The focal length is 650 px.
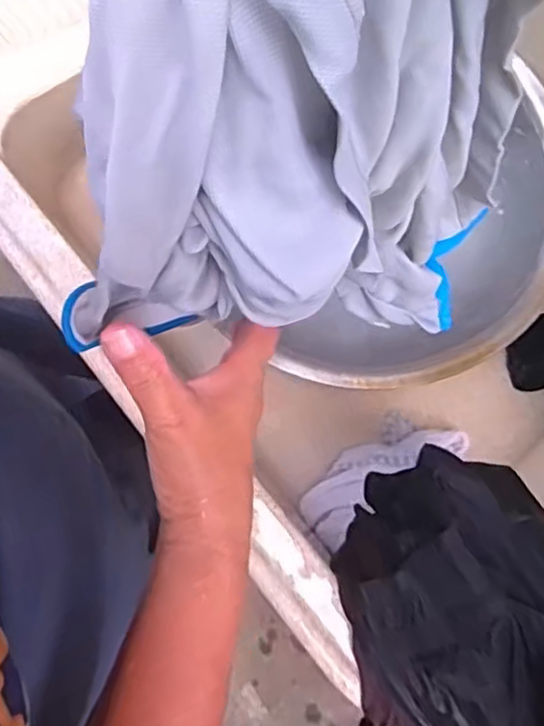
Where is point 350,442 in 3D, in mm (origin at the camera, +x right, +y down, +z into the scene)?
(73, 61, 678)

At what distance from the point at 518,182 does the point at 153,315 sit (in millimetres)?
433

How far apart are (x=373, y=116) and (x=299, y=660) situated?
1.072 metres

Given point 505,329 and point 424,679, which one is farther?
point 505,329

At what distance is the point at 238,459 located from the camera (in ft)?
1.107

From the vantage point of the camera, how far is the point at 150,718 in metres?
0.311

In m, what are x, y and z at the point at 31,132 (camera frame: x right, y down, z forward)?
(-0.225, -0.218, 0.551)

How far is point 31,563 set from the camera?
309 mm

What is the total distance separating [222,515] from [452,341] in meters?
0.351

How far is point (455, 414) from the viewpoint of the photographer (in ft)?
2.247

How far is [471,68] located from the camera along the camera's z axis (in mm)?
192

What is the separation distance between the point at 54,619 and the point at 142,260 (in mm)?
181

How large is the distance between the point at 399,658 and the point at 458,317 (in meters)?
0.308

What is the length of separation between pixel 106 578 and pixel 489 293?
41.5cm

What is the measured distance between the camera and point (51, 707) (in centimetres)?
31.7

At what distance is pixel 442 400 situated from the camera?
69.1cm

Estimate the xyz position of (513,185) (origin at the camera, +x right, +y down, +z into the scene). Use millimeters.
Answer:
(234, -184, 629)

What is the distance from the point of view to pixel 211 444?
1.077 feet

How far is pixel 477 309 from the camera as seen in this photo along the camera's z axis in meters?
0.618
